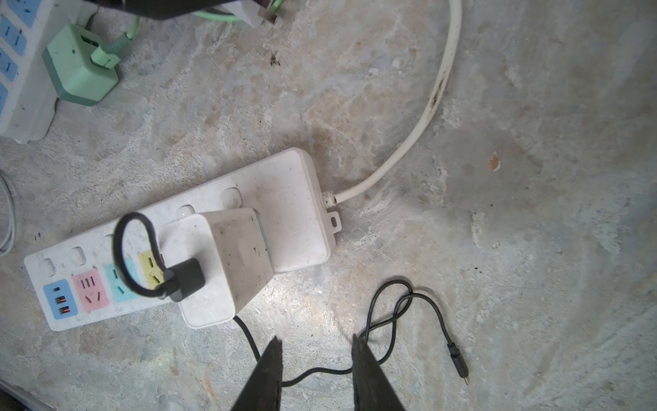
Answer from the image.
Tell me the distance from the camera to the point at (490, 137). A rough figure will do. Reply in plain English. The camera is 16 centimeters from the point at (490, 137).
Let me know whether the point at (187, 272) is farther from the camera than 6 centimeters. Yes.
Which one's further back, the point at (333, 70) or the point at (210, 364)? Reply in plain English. the point at (210, 364)
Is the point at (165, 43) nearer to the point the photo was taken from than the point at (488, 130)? No.
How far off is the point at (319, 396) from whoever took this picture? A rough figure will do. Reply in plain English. 21 centimeters from the camera.
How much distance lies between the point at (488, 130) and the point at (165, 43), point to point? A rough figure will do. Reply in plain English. It's about 27 centimeters.
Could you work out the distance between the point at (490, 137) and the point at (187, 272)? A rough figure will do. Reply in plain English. approx 20 centimeters
